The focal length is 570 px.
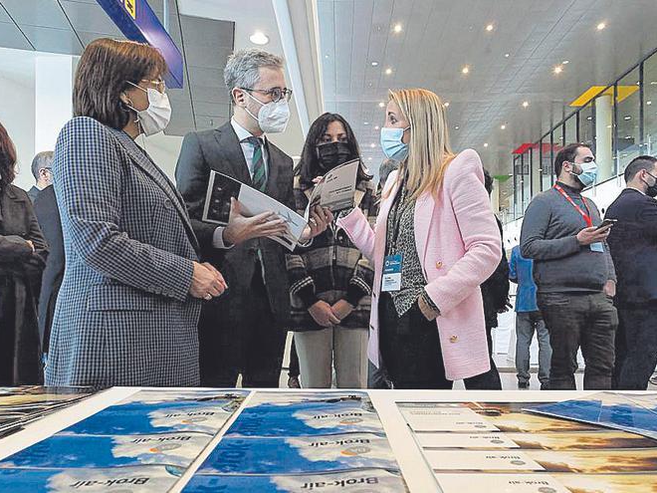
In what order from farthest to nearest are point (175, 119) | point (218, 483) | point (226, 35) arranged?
1. point (175, 119)
2. point (226, 35)
3. point (218, 483)

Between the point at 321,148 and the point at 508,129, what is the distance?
44.0 ft

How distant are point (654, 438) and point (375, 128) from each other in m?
13.0

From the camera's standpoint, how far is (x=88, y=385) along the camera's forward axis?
115 cm

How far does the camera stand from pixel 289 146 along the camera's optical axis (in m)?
10.5

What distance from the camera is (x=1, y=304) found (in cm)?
189

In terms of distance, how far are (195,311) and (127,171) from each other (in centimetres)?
35

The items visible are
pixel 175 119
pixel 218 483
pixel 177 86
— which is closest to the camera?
pixel 218 483

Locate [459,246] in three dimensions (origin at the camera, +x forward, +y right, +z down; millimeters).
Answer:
(1559, 360, 0)

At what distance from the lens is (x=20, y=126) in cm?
689

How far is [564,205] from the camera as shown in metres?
2.76

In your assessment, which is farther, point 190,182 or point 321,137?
point 321,137

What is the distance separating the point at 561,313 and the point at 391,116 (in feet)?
4.63

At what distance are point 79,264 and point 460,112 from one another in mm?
12285

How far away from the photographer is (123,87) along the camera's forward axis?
136cm

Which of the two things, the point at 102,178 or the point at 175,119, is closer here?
the point at 102,178

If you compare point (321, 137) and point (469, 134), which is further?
point (469, 134)

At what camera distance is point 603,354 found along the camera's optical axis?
8.49ft

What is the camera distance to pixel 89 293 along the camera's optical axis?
1171 mm

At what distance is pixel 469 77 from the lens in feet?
34.9

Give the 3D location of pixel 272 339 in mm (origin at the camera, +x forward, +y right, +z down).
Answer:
(1670, -165, 272)

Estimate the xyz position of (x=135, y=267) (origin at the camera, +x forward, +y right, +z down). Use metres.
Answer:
(1.15, -0.39, 0.04)

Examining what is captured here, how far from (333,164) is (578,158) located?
1508 millimetres
